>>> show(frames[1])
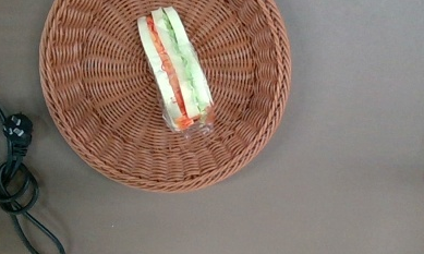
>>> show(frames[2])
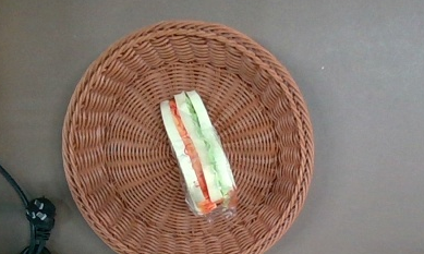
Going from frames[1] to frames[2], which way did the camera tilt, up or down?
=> up
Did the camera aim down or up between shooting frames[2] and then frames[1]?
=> down
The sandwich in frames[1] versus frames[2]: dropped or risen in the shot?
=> risen
